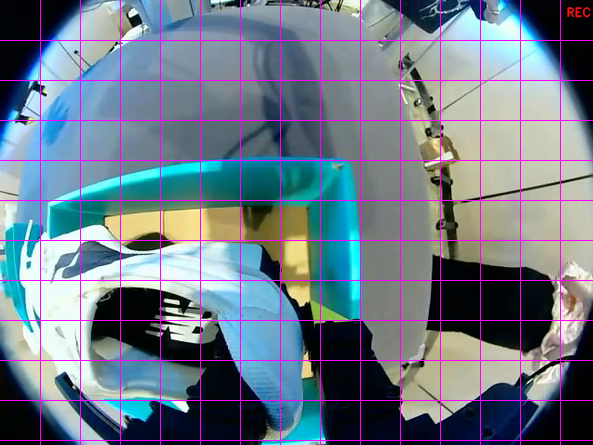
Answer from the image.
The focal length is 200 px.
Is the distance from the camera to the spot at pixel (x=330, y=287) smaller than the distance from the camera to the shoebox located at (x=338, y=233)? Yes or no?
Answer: no
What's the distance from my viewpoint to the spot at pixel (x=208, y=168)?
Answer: 12.4 cm
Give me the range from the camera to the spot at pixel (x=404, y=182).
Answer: 30.1 cm
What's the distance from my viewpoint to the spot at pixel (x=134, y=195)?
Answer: 14.7 cm
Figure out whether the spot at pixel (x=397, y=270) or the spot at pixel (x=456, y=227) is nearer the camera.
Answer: the spot at pixel (x=397, y=270)
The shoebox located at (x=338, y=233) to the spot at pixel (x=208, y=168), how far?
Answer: 11.0 cm
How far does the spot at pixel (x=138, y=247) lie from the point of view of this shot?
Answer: 23.1 cm
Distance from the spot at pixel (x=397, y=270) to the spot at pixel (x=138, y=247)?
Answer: 41.8 cm
